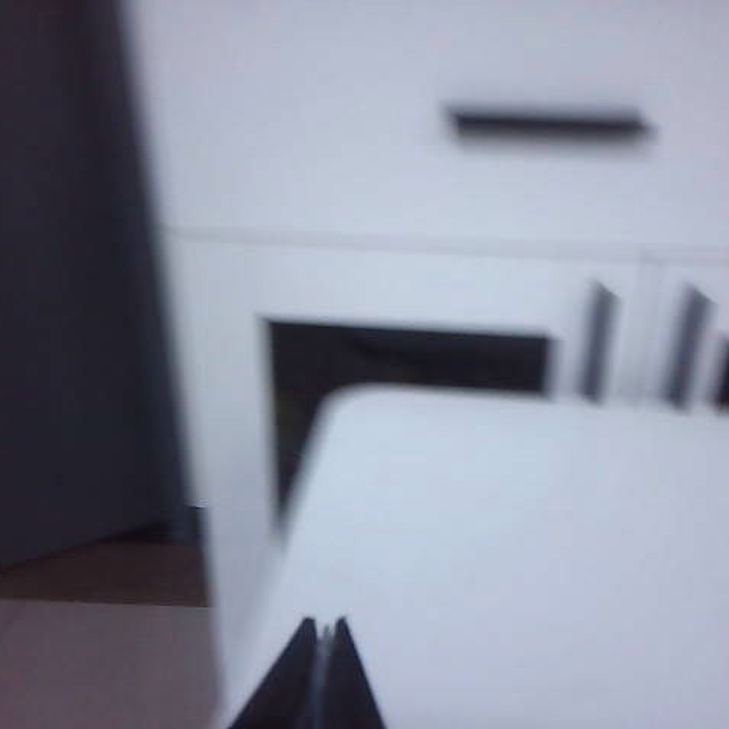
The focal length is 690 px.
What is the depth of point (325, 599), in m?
0.363
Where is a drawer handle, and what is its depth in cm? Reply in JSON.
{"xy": [609, 125], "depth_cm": 51.2}
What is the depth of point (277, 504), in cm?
68.8
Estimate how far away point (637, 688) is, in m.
0.323
